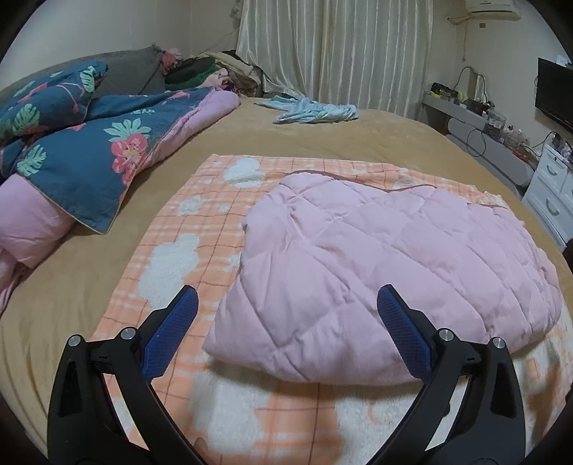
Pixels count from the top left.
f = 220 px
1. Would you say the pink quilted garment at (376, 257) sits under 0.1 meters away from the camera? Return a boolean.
False
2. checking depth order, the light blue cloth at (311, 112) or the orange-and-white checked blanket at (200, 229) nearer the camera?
The orange-and-white checked blanket.
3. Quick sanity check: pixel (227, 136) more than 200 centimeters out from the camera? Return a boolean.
False
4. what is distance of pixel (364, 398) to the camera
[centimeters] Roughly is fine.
Roughly 16 centimeters.
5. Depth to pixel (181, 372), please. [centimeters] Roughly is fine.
Roughly 18 centimeters.
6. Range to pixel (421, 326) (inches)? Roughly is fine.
Roughly 3 inches.
